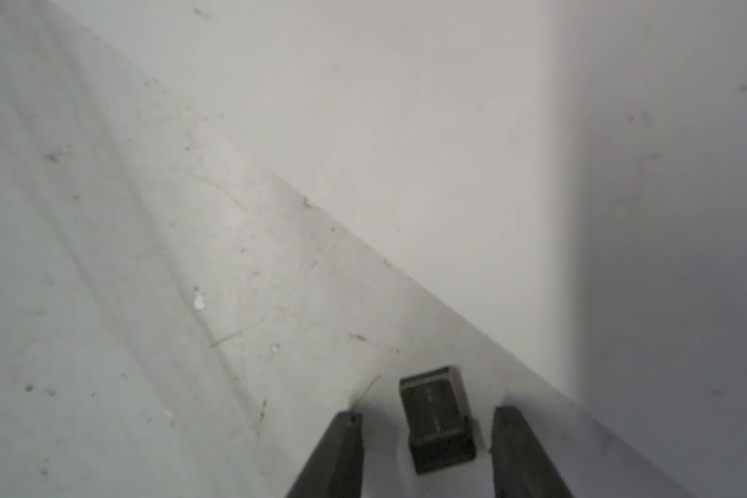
(1) How far would the fingers have to move in a straight line to touch the wireless mouse receiver?
Solution: Approximately 0.4 centimeters
